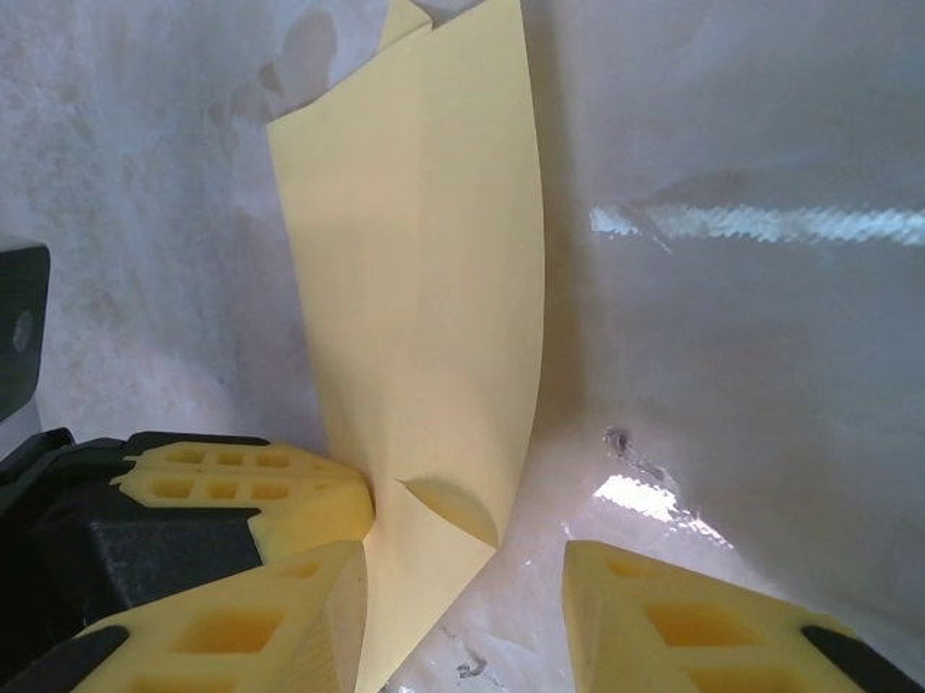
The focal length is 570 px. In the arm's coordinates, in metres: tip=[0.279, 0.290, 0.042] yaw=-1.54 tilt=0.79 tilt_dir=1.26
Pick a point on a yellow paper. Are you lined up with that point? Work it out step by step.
Yellow paper: pixel (409, 166)
Spot straight below the gripper: (576, 500)
Offset right in the image ≈ -0.045 m
Offset up in the image ≈ 0.068 m
Image right, in the arm's axes = (cos(yaw), sin(yaw)) = (cos(-1.54), sin(-1.54)) = (0.031, -1.000)
Image up, in the arm's axes = (-sin(yaw), cos(yaw)) = (1.000, 0.031)
Move = offset right · image right + offset up · image up = -0.045 · (0.031, -1.000) + 0.068 · (1.000, 0.031) = (0.067, 0.047) m
New position = tip + move = (0.279, 0.290) + (0.067, 0.047) = (0.346, 0.337) m
Distance to move = √(0.067² + 0.047²) = 0.082 m
Lined up (within 0.02 m)? 0.082 ≥ 0.02, so no
